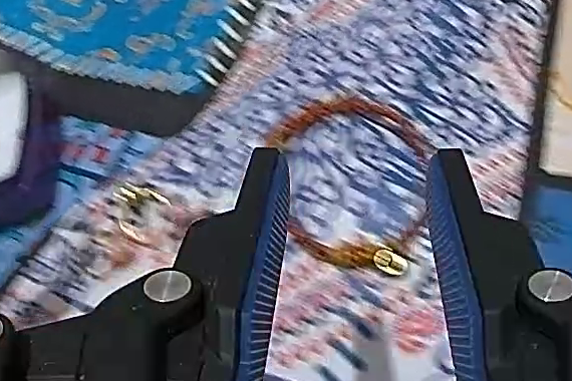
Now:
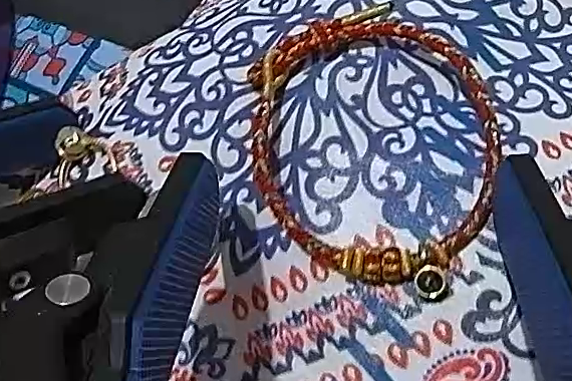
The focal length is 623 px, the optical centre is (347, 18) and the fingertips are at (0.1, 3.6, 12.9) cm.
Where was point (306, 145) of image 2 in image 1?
[303, 184]
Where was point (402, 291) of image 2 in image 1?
[373, 272]
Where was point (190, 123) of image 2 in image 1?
[222, 177]
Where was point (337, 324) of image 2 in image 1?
[331, 297]
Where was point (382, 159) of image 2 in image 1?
[355, 190]
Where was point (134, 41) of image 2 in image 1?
[165, 132]
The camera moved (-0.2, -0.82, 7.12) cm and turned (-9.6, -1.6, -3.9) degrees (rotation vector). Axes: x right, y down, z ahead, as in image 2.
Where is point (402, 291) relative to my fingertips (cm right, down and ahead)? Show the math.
Match in image 1: (373, 272)
Lens distortion: noticeable, but triangulation still works here
Corrected for the turn = (373, 272) rotated by (9.6, 1.6, 3.9) degrees = (376, 159)
Disparity in y = 159 - 291 = -132 px
Pixels from centre = 159 - 18 = 141 px
Depth = (focal length * move down - pixels from centre * move ahead) / disparity = (623 * (-0.82) - 141 * 7.12) / (-132) = (-510.86 - 1003.92) / (-132) = -1514.78 / (-132) = 11.5 cm
Right of the camera: about 1.1 cm
Down from the camera: about 5.4 cm
From the fingertips = (right, down, depth) - fingertips = (1.1, 5.4, 11.5) - (0.1, 3.6, 12.9) = (1.0, 1.8, -1.4) cm
Between the fingers? maybe
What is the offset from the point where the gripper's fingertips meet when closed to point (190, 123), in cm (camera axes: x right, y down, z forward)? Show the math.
Match in image 1: (222, 177)
Lens distortion: too large to triangulate
Depth by eye: about 15.0 cm
Right of the camera = (x - centre x) * depth / focal length = (190 - 347) * 15.0 / 623 = -3.8 cm
Down from the camera = (y - centre y) * depth / focal length = (123 - 18) * 15.0 / 623 = 2.5 cm
From the fingertips = (right, down, depth) - fingertips = (-3.8, 2.5, 15.0) - (0.1, 3.6, 12.9) = (-3.9, -1.1, 2.1) cm
Between the fingers? no
